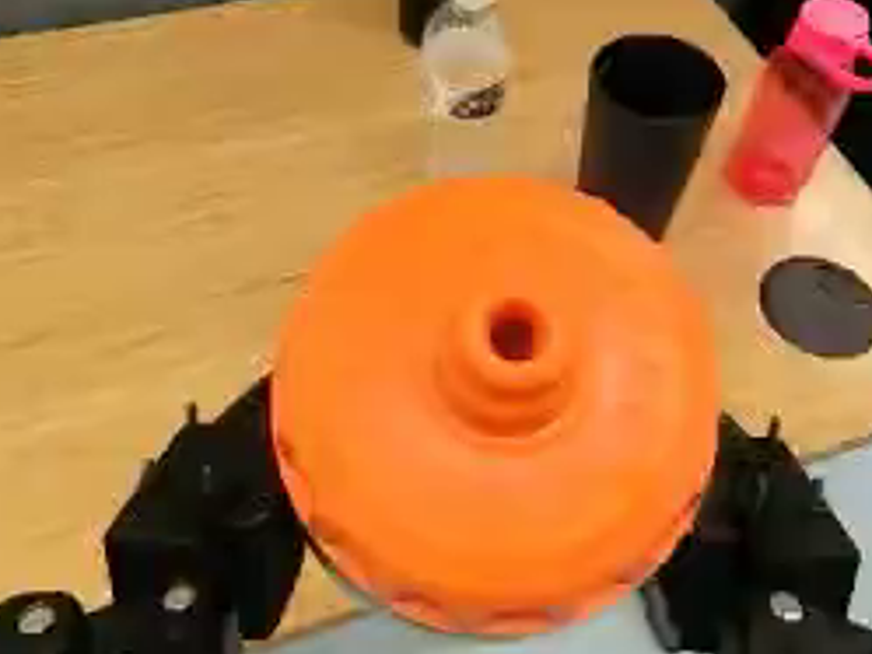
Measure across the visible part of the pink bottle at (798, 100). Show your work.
True size ~ 16.1 cm
Edges: (731, 181), (866, 21)
Size in pixels = sqrt((866 - 731)**2 + (181 - 21)**2) = 209 px
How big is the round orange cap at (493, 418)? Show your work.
True size ~ 6.3 cm
Edges: (493, 180), (493, 631)
Size in pixels = 631 - 180 = 451 px
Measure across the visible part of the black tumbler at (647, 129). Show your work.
True size ~ 7.5 cm
Edges: (588, 105), (698, 151)
Size in pixels = sqrt((698 - 588)**2 + (151 - 105)**2) = 119 px
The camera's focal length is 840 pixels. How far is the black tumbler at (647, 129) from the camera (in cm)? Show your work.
Distance from the camera = focal length * true size / size in pixels = 840 * 7.5 / 119 = 52.9 cm
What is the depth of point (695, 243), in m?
0.660
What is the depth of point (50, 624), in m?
0.119
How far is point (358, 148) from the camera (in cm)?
71.7
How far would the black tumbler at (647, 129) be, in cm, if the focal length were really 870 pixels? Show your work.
Distance from the camera = focal length * true size / size in pixels = 870 * 7.5 / 119 = 54.8 cm
